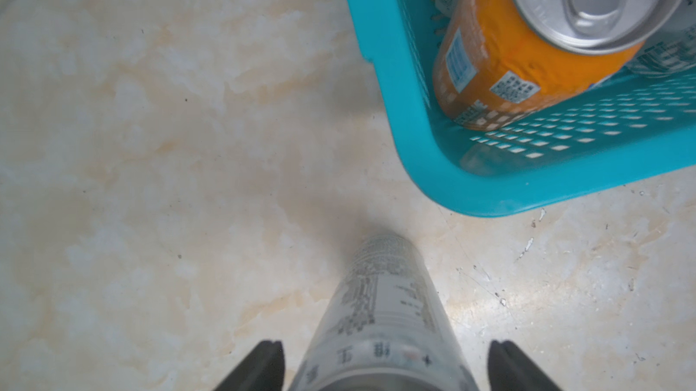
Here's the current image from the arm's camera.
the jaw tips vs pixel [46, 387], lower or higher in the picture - Higher.
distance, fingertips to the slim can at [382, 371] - 3 centimetres.
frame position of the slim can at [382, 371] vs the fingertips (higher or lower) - Lower.
